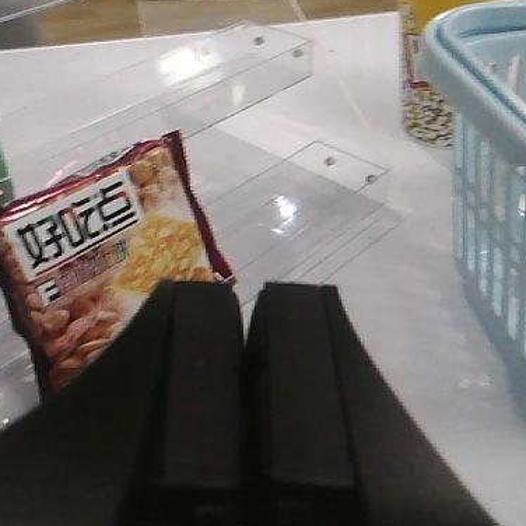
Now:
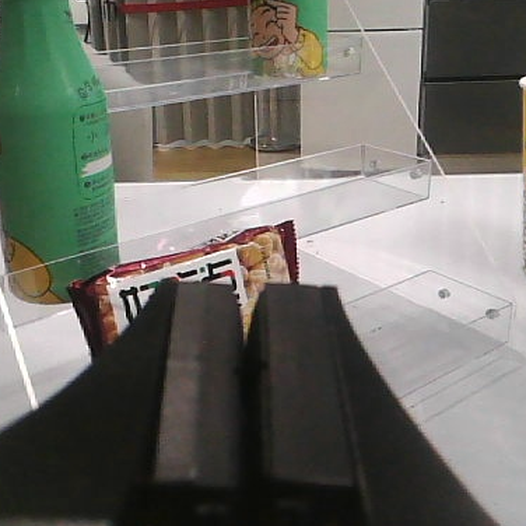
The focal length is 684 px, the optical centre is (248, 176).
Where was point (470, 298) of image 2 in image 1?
[353, 164]
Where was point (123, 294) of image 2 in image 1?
[20, 232]
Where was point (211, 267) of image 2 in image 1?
[104, 192]
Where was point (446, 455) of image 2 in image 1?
hidden
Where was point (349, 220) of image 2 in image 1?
[236, 110]
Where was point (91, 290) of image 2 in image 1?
out of view
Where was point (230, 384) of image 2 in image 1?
on the gripper
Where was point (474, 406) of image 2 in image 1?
[355, 269]
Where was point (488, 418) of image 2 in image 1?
[367, 280]
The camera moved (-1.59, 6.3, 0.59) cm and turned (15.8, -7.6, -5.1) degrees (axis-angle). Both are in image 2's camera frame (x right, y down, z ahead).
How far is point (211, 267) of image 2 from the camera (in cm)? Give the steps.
Match in image 1: (104, 192)
Lens distortion: small
Corrected for the turn = (104, 192) rotated by (-15.8, 7.6, 5.1) degrees = (184, 375)
Shift in y = 375 - 267 = 108 px
Pixels from centre = 375 - 176 = 199 px
Depth = (focal length * move down - pixels from centre * move ahead) / shift = (684 * 6.3 - 199 * 0.59) / 108 = (4309.2 - 117.41) / 108 = 4191.79 / 108 = 38.8 cm
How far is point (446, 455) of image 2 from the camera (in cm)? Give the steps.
Match in image 1: hidden, so can't triangulate
Estimated depth ≈ 40.7 cm
